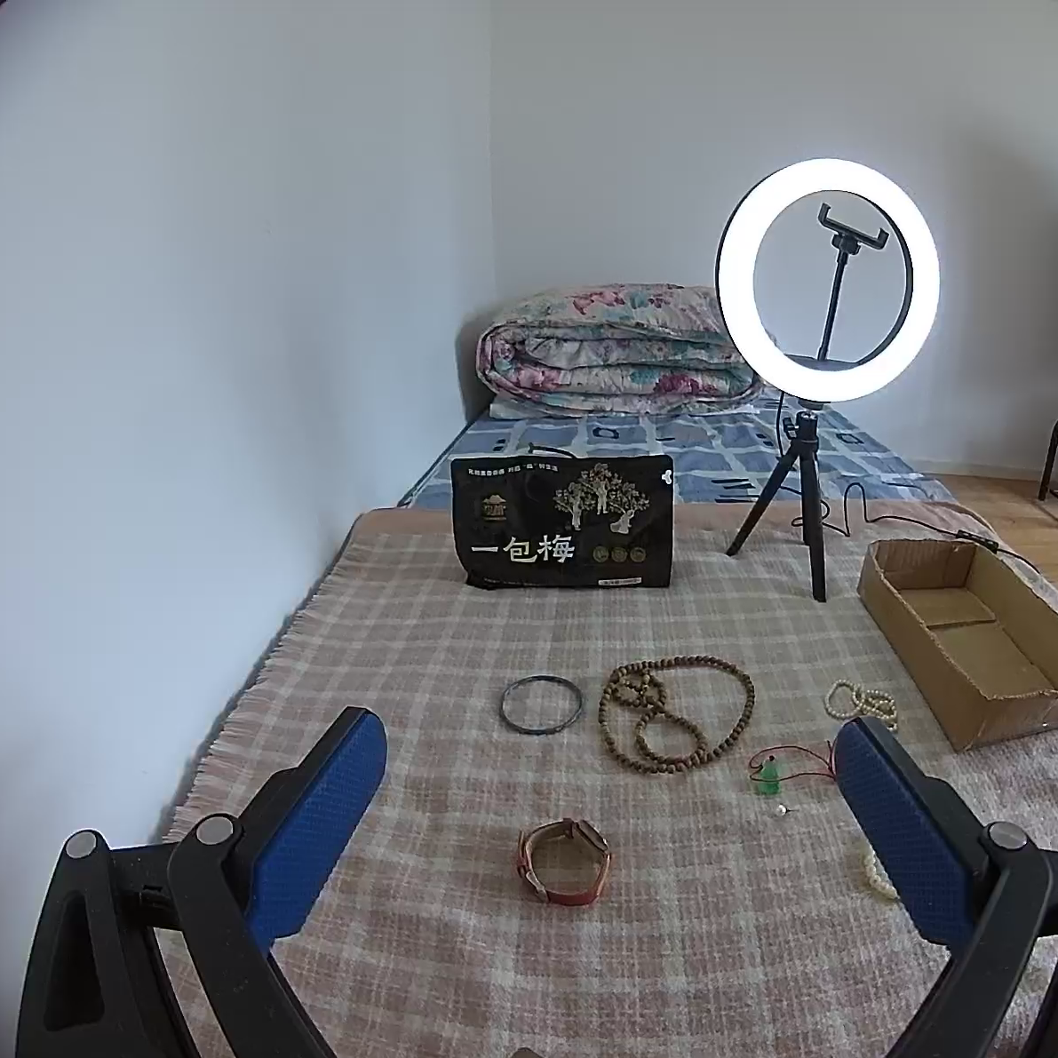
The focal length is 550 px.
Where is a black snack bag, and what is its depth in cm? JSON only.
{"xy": [531, 519], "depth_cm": 57.6}
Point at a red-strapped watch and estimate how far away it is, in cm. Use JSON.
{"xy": [566, 828], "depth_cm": 32.3}
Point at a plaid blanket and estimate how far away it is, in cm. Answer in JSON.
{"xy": [738, 972], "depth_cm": 23.7}
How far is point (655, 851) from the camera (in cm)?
31.8
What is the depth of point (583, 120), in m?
1.336
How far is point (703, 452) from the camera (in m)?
1.067
